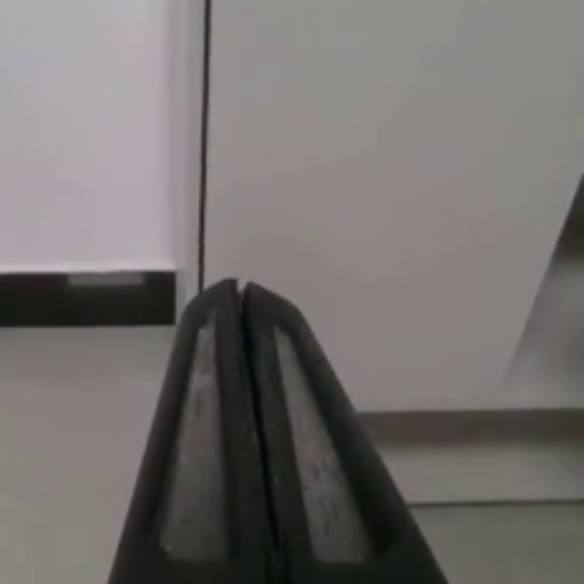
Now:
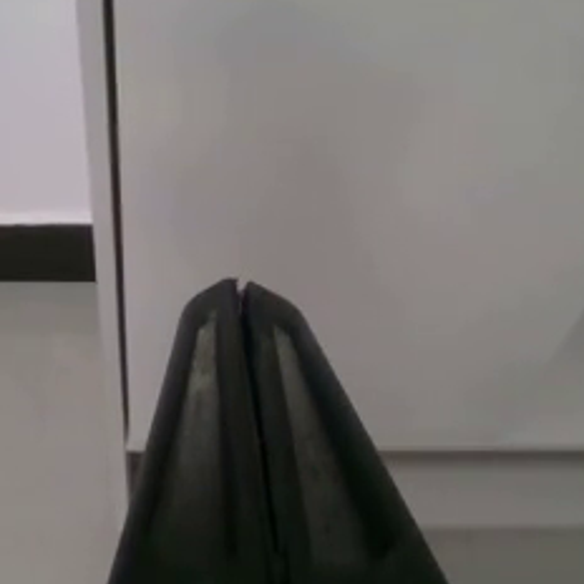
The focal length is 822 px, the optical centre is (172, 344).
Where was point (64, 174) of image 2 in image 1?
[137, 223]
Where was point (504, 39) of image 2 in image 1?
[472, 54]
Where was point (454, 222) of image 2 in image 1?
[450, 192]
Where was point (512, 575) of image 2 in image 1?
[523, 535]
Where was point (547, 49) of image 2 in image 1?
[500, 61]
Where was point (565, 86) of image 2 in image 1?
[515, 87]
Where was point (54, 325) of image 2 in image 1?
[122, 354]
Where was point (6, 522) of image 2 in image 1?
[94, 503]
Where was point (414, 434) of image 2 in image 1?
[432, 389]
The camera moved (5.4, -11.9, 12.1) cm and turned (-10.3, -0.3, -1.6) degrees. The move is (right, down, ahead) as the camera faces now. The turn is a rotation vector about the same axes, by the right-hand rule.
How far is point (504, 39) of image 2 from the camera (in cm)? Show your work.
In image 1: (472, 54)
Lens distortion: small
With the camera's turn undone = (472, 54) rotated by (10.3, 0.3, 1.6) degrees = (514, -117)
Parallax in y = -117 − 39 = -156 px
Pixels from centre = -117 − 344 = -461 px
Depth = (focal length × move down − pixels from centre × move ahead) ÷ parallax = (822 × (-11.9) − (-461) × 12.1) ÷ (-156) = (-9781.8 − (-5578.1)) ÷ (-156) = -4203.7 ÷ (-156) = 26.9 cm
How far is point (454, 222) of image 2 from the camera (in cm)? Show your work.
In image 1: (450, 192)
Lens distortion: small
With the camera's turn undone = (450, 192) rotated by (10.3, 0.3, 1.6) degrees = (476, 40)
Parallax in y = 40 − 222 = -182 px
Pixels from centre = 40 − 344 = -304 px
Depth = (focal length × move down − pixels from centre × move ahead) ÷ parallax = (822 × (-11.9) − (-304) × 12.1) ÷ (-182) = (-9781.8 − (-3678.4)) ÷ (-182) = -6103.4 ÷ (-182) = 33.5 cm
